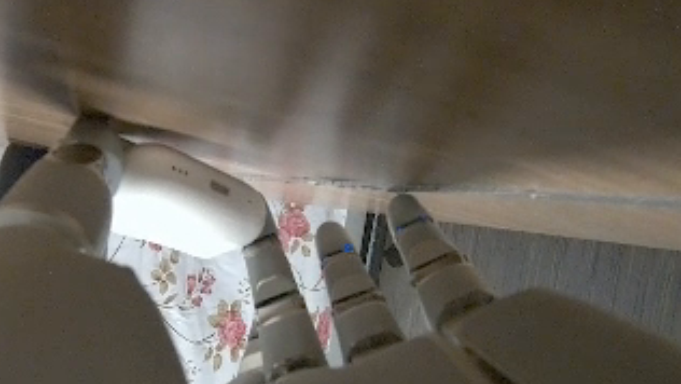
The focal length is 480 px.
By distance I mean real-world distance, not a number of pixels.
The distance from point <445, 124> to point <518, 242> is 164.8cm.
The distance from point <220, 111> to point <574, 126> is 6.0cm.
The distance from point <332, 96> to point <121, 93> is 4.5cm.
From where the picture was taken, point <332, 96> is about 7.8cm away.
